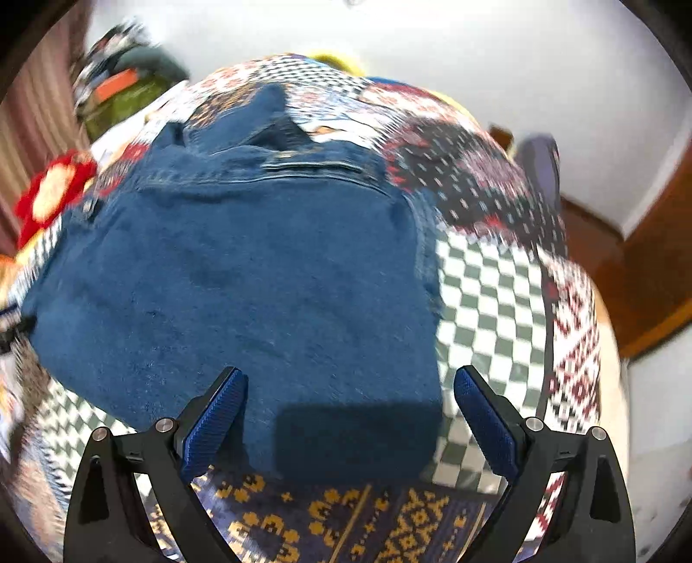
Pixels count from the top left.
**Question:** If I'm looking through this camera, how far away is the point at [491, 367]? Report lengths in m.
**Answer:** 0.149 m

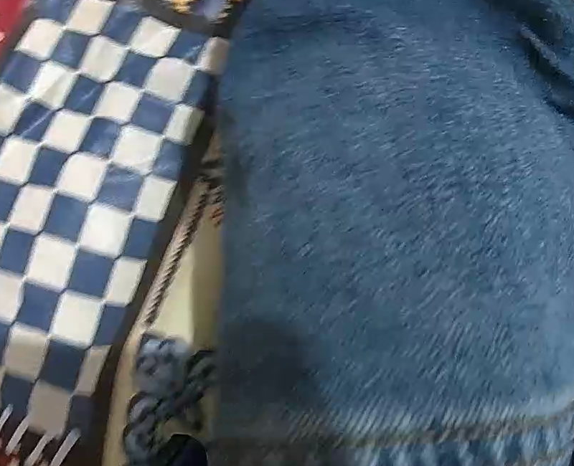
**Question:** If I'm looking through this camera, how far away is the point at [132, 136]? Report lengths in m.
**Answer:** 0.140 m

